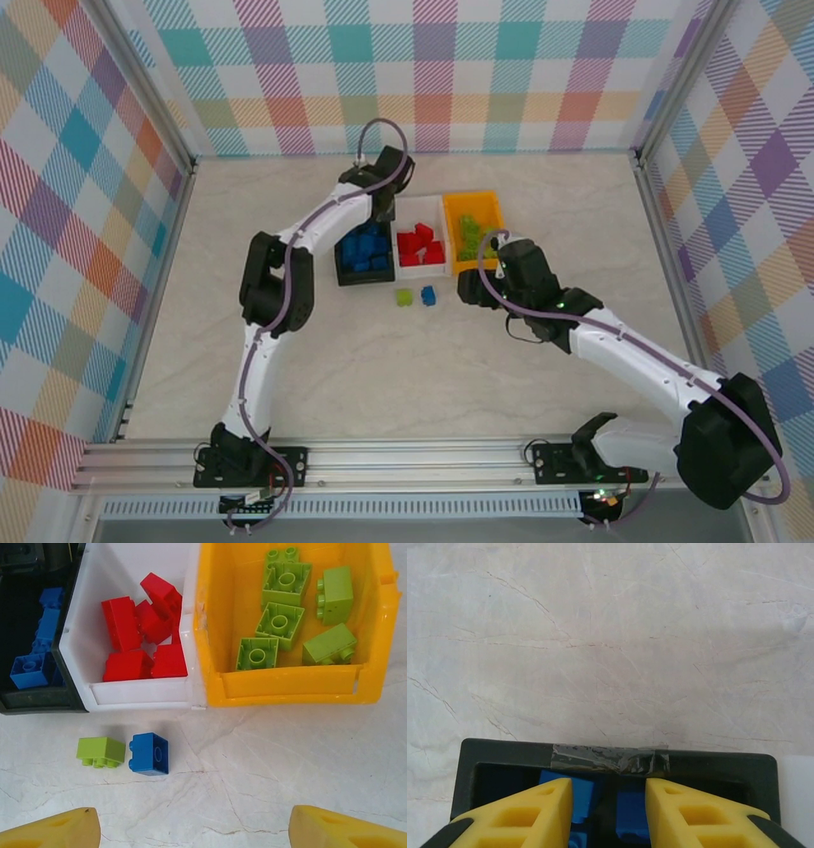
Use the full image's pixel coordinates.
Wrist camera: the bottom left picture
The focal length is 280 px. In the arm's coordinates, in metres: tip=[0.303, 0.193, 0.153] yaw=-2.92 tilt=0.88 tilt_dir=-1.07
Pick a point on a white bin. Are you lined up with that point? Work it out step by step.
White bin: pixel (139, 693)
Where the gripper would land if lowered straight down: (251, 823)
Gap right in the image ~ -0.078 m
Gap up in the image ~ 0.103 m
Image right, in the arm's axes = (cos(yaw), sin(yaw)) = (cos(-2.92), sin(-2.92)) = (-0.976, -0.220)
Image up, in the arm's axes = (-sin(yaw), cos(yaw)) = (0.220, -0.976)
Move = gap right * image right + gap up * image up = -0.078 * (-0.976, -0.220) + 0.103 * (0.220, -0.976) = (0.099, -0.083) m
Target = tip + move = (0.303, 0.193) + (0.099, -0.083) = (0.402, 0.110) m
Length of the move = sqrt(0.099**2 + (-0.083)**2) = 0.129 m
Lined up (within 0.02 m)? 0.129 >= 0.02, so no
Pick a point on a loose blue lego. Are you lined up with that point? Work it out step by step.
Loose blue lego: pixel (150, 754)
Where the gripper would land if lowered straight down: (251, 823)
Gap right in the image ~ -0.073 m
Gap up in the image ~ 0.053 m
Image right, in the arm's axes = (cos(yaw), sin(yaw)) = (cos(-2.92), sin(-2.92)) = (-0.976, -0.220)
Image up, in the arm's axes = (-sin(yaw), cos(yaw)) = (0.220, -0.976)
Move = gap right * image right + gap up * image up = -0.073 * (-0.976, -0.220) + 0.053 * (0.220, -0.976) = (0.083, -0.036) m
Target = tip + move = (0.303, 0.193) + (0.083, -0.036) = (0.386, 0.157) m
Length of the move = sqrt(0.083**2 + (-0.036)**2) = 0.090 m
Lined up (within 0.02 m)? 0.090 >= 0.02, so no
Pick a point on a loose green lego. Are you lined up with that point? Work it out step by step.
Loose green lego: pixel (101, 751)
Where the gripper would land if lowered straight down: (251, 823)
Gap right in the image ~ -0.122 m
Gap up in the image ~ 0.060 m
Image right, in the arm's axes = (cos(yaw), sin(yaw)) = (cos(-2.92), sin(-2.92)) = (-0.976, -0.220)
Image up, in the arm's axes = (-sin(yaw), cos(yaw)) = (0.220, -0.976)
Move = gap right * image right + gap up * image up = -0.122 * (-0.976, -0.220) + 0.060 * (0.220, -0.976) = (0.132, -0.032) m
Target = tip + move = (0.303, 0.193) + (0.132, -0.032) = (0.435, 0.161) m
Length of the move = sqrt(0.132**2 + (-0.032)**2) = 0.136 m
Lined up (within 0.02 m)? 0.136 >= 0.02, so no
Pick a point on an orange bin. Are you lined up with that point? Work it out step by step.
Orange bin: pixel (289, 685)
Where the gripper would land if lowered straight down: (251, 823)
Gap right in the image ~ 0.039 m
Gap up in the image ~ 0.088 m
Image right, in the arm's axes = (cos(yaw), sin(yaw)) = (cos(-2.92), sin(-2.92)) = (-0.976, -0.220)
Image up, in the arm's axes = (-sin(yaw), cos(yaw)) = (0.220, -0.976)
Move = gap right * image right + gap up * image up = 0.039 * (-0.976, -0.220) + 0.088 * (0.220, -0.976) = (-0.019, -0.094) m
Target = tip + move = (0.303, 0.193) + (-0.019, -0.094) = (0.284, 0.099) m
Length of the move = sqrt((-0.019)**2 + (-0.094)**2) = 0.096 m
Lined up (within 0.02 m)? 0.096 >= 0.02, so no
